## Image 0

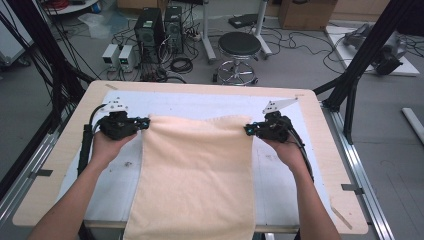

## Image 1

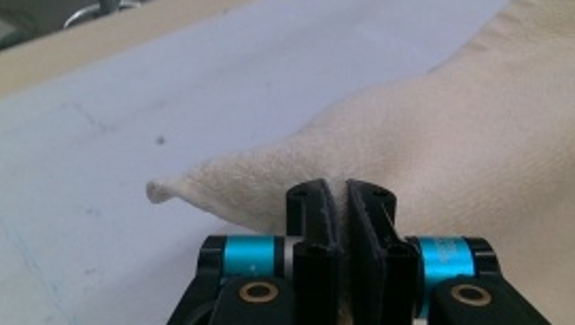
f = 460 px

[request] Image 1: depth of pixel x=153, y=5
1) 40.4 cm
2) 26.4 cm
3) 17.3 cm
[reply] 1)
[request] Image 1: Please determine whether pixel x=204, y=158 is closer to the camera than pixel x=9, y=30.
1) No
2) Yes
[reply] 2)
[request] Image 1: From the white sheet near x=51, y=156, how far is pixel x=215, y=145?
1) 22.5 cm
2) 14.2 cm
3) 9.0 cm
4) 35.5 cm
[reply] 3)
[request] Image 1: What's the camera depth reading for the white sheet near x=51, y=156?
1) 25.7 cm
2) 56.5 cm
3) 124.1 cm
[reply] 1)
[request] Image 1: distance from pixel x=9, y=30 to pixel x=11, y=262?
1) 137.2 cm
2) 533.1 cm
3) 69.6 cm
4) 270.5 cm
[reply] 1)
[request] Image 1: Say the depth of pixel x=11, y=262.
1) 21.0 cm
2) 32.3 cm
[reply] 1)
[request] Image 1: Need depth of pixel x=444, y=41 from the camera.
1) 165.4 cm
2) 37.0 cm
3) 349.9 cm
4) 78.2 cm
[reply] 2)
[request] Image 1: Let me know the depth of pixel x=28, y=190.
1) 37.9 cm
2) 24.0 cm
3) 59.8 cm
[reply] 2)
